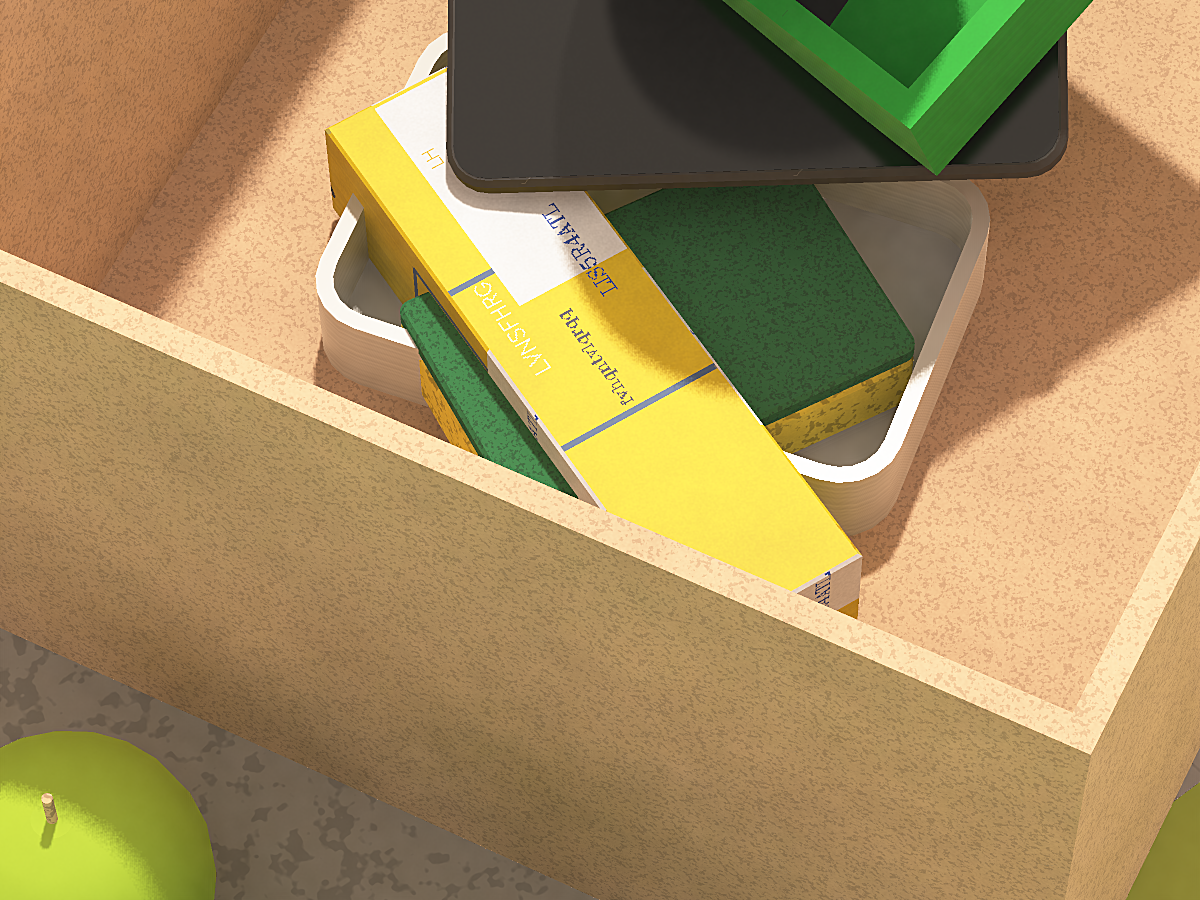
Operator: The point at x=1191, y=770 from the box @ x=586, y=351, distance?
A. 7 in B. 12 in C. 2 in D. 4 in
Robot: A.
Operator: I need to know if the box @ x=586, y=351 is closer than 90 in to the camera.
A. No B. Yes
Robot: B.
Operator: Check: the point at x=1104, y=565 nearer than 100 in to camera?
A. No B. Yes
Robot: B.
Operator: The point at x=488, y=440 is how far from the camera?
A. 91 in B. 190 in C. 43 in D. 397 in
Robot: C.
Operator: please estimate depth for the point at x=515, y=108
A. 65 in B. 44 in
Robot: B.
